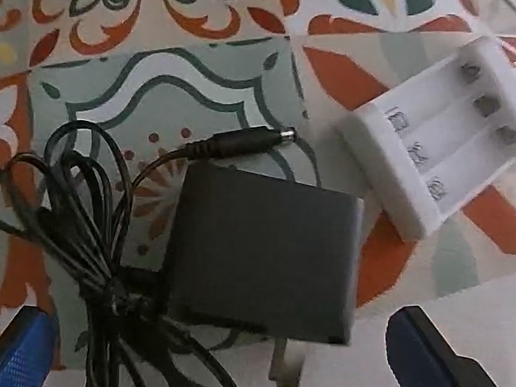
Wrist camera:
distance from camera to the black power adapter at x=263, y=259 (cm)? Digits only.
11.4
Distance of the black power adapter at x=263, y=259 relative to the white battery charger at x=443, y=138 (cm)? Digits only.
8.0
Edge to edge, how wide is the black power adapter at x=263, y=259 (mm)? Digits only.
52
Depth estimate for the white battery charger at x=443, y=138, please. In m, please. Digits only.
0.143
